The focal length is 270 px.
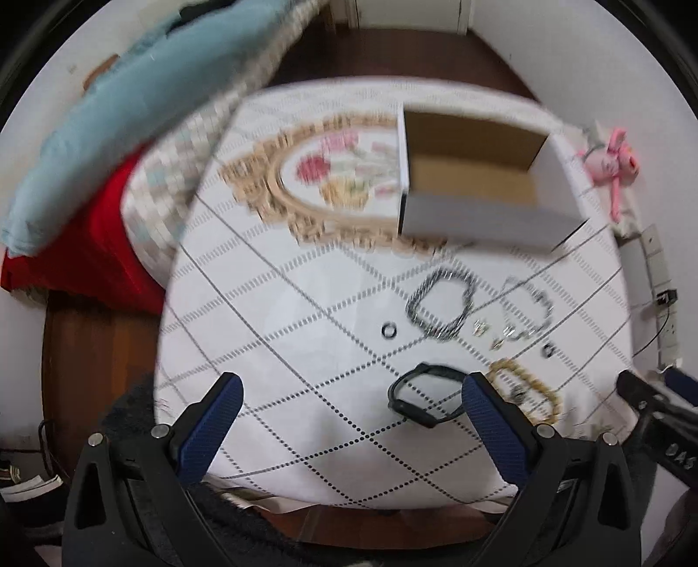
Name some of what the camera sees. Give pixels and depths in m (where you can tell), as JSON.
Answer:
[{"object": "counter", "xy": [271, 349], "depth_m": 0.234}, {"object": "dark chain bracelet", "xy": [441, 302]}, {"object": "open cardboard box", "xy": [475, 183], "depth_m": 0.259}, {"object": "black band", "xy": [425, 399]}, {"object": "thin silver chain", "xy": [526, 307]}, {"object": "wooden bead bracelet", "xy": [523, 390]}]

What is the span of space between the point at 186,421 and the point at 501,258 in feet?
0.906

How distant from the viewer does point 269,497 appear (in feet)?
0.666

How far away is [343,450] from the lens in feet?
0.670

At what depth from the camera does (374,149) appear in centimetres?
28.7

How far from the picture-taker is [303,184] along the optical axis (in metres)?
0.281

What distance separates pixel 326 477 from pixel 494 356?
185 millimetres

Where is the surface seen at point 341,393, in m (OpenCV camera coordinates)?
(-0.008, 0.083, 0.218)

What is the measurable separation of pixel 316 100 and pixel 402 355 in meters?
0.378

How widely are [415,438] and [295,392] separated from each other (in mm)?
112

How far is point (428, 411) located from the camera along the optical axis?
20.7 cm

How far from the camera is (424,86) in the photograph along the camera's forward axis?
1.059 ft

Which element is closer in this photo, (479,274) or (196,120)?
(479,274)

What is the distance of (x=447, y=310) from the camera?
0.229m

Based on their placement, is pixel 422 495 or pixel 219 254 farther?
pixel 219 254

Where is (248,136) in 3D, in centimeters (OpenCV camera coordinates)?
(-14.9, -23.2, 31.9)

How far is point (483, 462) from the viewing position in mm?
187

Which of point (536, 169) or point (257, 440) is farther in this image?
point (536, 169)
